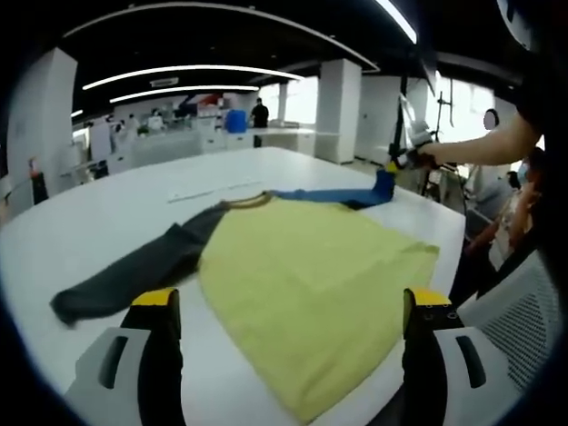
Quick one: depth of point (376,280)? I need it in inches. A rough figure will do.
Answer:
Approximately 10 inches.
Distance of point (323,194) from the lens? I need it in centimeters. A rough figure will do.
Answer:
Approximately 51 centimeters.
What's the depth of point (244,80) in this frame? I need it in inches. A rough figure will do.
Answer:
Approximately 208 inches.
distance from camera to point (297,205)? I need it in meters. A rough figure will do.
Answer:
Approximately 0.46 meters.
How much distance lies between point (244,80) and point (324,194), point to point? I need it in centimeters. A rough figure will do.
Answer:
Approximately 664 centimeters.
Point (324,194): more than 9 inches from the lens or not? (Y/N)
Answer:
Y.
